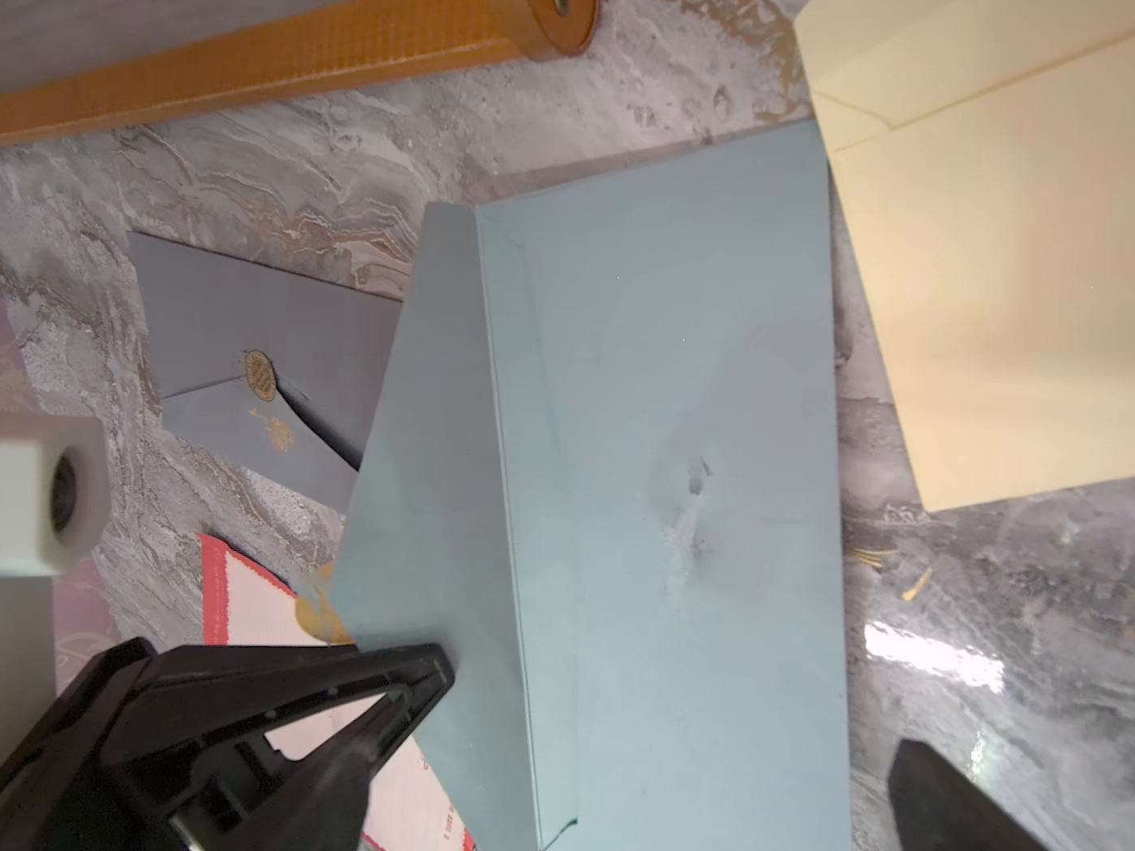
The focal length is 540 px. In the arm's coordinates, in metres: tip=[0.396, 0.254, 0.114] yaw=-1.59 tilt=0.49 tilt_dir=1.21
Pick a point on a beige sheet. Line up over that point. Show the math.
Beige sheet: at (1114, 169)
Spot straight below the gripper: (756, 551)
Error right in the picture: about 0.069 m
Error up in the picture: about 0.099 m
Picture right, in the arm's axes = (cos(yaw), sin(yaw)) = (cos(-1.59), sin(-1.59)) = (-0.019, -1.000)
Picture up, in the arm's axes = (-sin(yaw), cos(yaw)) = (1.000, -0.019)
Move = error right * picture right + error up * picture up = 0.069 * (-0.019, -1.000) + 0.099 * (1.000, -0.019) = (0.098, -0.071) m
Target = tip + move = (0.396, 0.254) + (0.098, -0.071) = (0.494, 0.183) m
Distance to move = sqrt(0.098^2 + (-0.071)^2) = 0.121 m
Lined up to begin with (within 0.02 m)? 0.121 >= 0.02, so no
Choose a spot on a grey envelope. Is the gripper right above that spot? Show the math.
Grey envelope: at (227, 307)
Spot straight below the gripper: (756, 551)
Error right in the picture: about -0.278 m
Error up in the picture: about 0.064 m
Picture right, in the arm's axes = (cos(yaw), sin(yaw)) = (cos(-1.59), sin(-1.59)) = (-0.019, -1.000)
Picture up, in the arm's axes = (-sin(yaw), cos(yaw)) = (1.000, -0.019)
Move = error right * picture right + error up * picture up = -0.278 * (-0.019, -1.000) + 0.064 * (1.000, -0.019) = (0.069, 0.277) m
Target = tip + move = (0.396, 0.254) + (0.069, 0.277) = (0.465, 0.531) m
Distance to move = sqrt(0.069^2 + 0.277^2) = 0.285 m
Lined up (within 0.02 m)? 0.285 >= 0.02, so no
